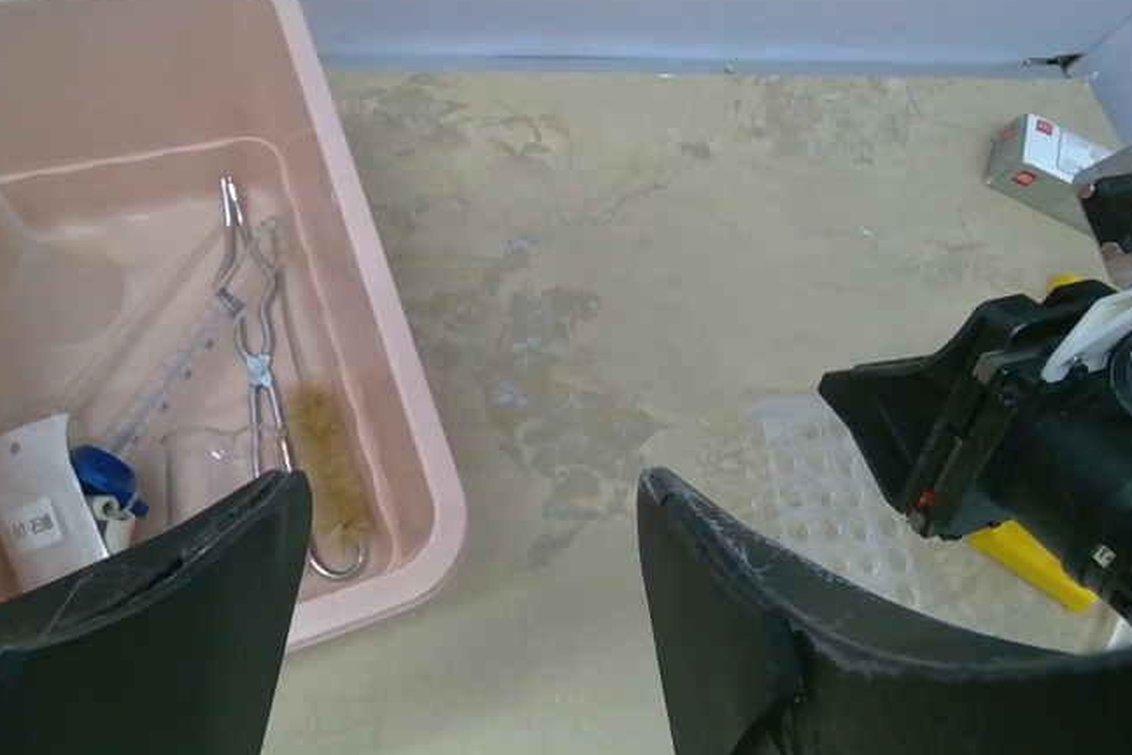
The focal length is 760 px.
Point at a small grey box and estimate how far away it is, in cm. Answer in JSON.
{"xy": [1038, 151], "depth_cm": 55.8}
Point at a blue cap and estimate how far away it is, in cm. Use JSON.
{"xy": [104, 475], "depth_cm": 33.5}
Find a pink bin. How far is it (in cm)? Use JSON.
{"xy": [83, 90], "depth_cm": 35.0}
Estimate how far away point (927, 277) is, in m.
0.535
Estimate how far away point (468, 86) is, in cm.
51.9
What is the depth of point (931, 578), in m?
0.447
